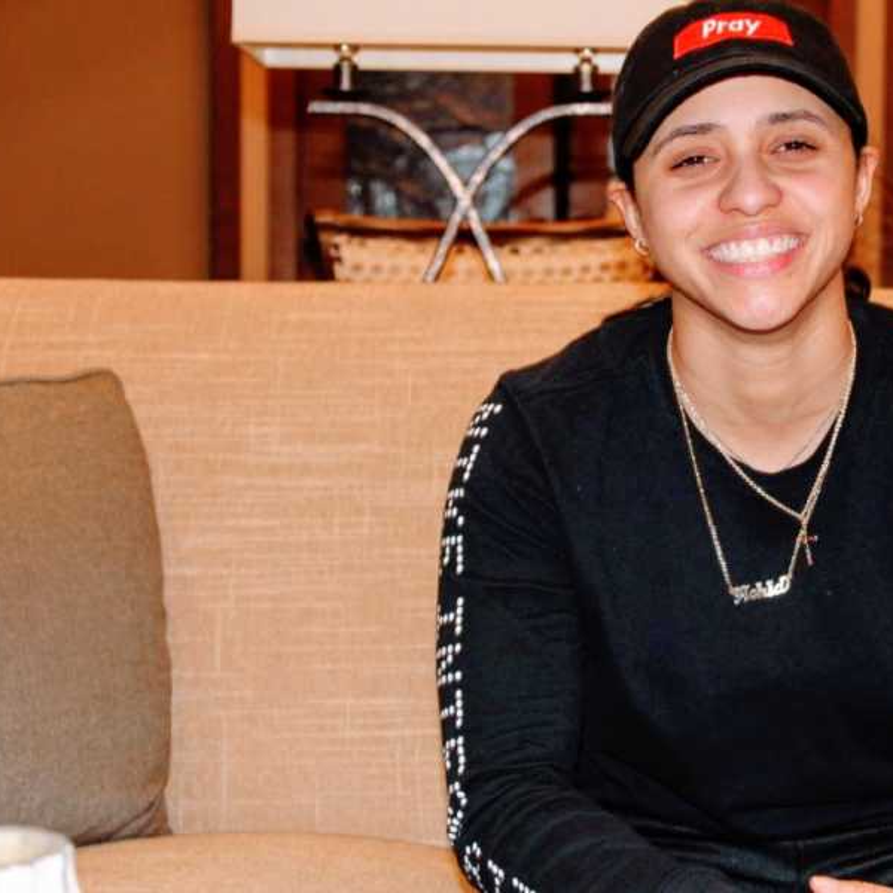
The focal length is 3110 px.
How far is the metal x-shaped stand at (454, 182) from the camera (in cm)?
268.2
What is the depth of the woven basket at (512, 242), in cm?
255.4
